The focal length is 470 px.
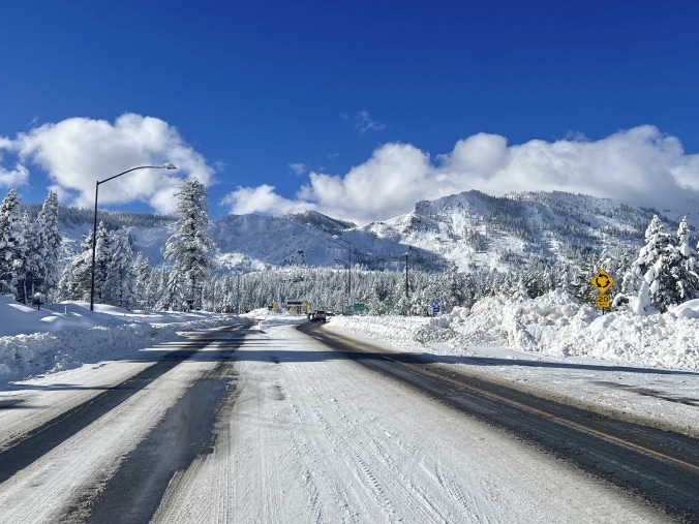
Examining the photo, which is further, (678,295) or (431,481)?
(678,295)

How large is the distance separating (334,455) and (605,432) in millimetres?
3663

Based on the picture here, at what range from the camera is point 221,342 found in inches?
908

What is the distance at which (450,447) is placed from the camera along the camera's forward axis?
5510mm

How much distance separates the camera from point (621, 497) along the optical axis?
4.07 meters

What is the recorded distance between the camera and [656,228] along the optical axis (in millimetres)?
31094

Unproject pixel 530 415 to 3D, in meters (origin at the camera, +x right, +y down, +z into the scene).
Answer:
(2.73, 2.31, 7.09)

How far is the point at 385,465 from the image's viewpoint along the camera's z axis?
4.87 metres

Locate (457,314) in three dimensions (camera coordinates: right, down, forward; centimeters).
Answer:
(652, 318, 2848)

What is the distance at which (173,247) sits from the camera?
164ft

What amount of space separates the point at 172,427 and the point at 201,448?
3.83 ft

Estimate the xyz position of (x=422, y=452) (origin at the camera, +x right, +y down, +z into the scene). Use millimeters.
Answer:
(821, 2139, 5312)

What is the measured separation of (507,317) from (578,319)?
382 cm

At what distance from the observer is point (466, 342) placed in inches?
833

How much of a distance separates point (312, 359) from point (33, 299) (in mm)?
51370

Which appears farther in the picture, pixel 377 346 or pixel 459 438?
pixel 377 346

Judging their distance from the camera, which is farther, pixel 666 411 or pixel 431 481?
pixel 666 411

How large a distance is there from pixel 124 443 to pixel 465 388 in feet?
21.1

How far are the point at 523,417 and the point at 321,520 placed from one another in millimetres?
4444

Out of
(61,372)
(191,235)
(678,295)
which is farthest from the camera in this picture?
(191,235)

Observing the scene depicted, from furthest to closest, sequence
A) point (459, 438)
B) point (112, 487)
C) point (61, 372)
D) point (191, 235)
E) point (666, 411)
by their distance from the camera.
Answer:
1. point (191, 235)
2. point (61, 372)
3. point (666, 411)
4. point (459, 438)
5. point (112, 487)

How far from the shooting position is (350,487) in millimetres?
4261

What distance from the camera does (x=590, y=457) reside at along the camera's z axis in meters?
5.16
